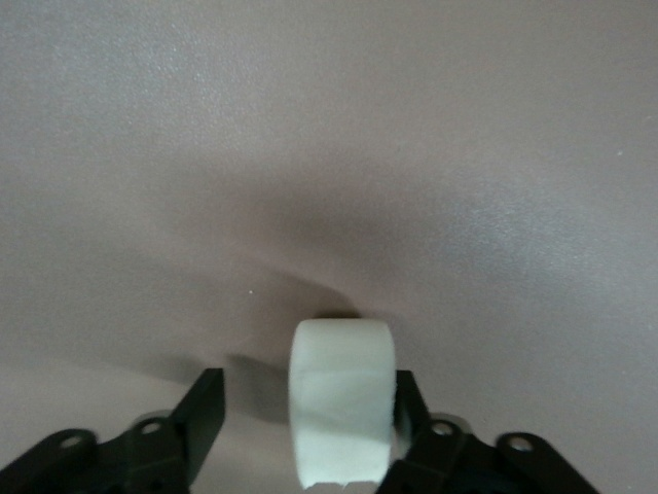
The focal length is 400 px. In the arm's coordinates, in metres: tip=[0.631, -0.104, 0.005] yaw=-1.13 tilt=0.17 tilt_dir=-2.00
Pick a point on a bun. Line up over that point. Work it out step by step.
Bun: at (341, 395)
Spot straight below the gripper: (307, 402)
Error right in the image ≈ 0.011 m
Error up in the image ≈ 0.020 m
Image right, in the arm's axes = (cos(yaw), sin(yaw)) = (cos(-1.13), sin(-1.13)) = (0.427, -0.904)
Image up, in the arm's axes = (-sin(yaw), cos(yaw)) = (0.904, 0.427)
Move = error right * image right + error up * image up = 0.011 * (0.427, -0.904) + 0.020 * (0.904, 0.427) = (0.023, -0.001) m
Target = tip + move = (0.631, -0.104) + (0.023, -0.001) = (0.654, -0.105) m
Length of the move = sqrt(0.023^2 + (-0.001)^2) = 0.023 m
Lined up before the move (within 0.02 m)? 0.023 >= 0.02, so no
